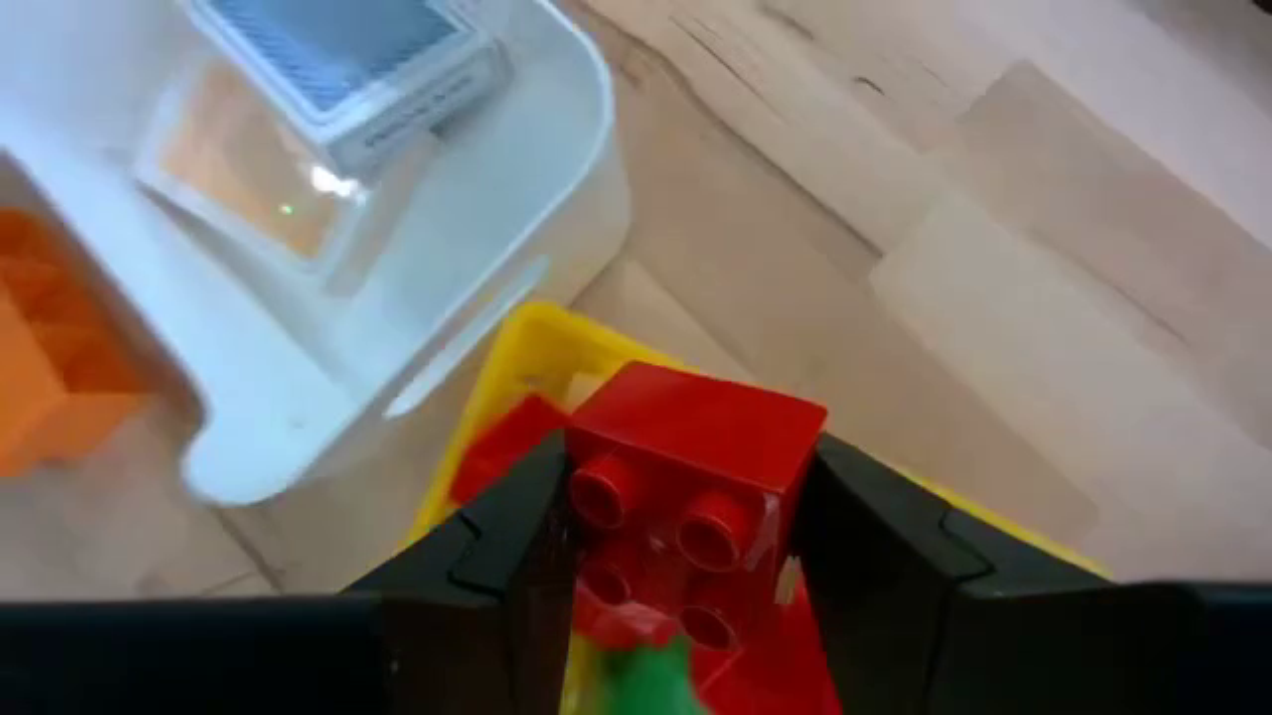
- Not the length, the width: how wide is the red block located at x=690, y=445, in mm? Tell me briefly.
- 29 mm wide.
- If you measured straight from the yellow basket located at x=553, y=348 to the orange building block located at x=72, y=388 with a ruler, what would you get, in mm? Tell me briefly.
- Around 182 mm.
